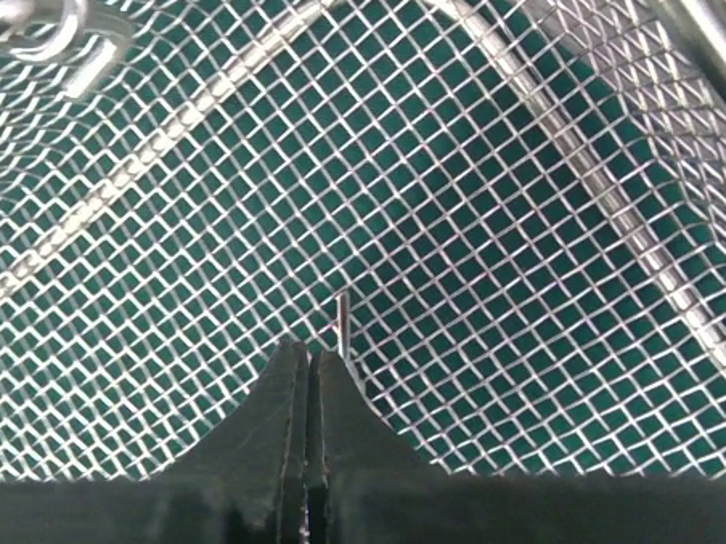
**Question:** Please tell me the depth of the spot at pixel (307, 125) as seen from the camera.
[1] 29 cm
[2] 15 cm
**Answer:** [2]

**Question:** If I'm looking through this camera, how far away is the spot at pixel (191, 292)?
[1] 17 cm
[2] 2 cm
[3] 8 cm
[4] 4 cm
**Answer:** [1]

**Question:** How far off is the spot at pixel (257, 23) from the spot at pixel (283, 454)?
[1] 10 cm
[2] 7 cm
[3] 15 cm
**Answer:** [1]

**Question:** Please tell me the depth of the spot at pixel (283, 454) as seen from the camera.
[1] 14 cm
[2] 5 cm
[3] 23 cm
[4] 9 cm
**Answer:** [4]

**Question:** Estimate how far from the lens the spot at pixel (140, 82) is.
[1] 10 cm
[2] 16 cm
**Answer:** [2]

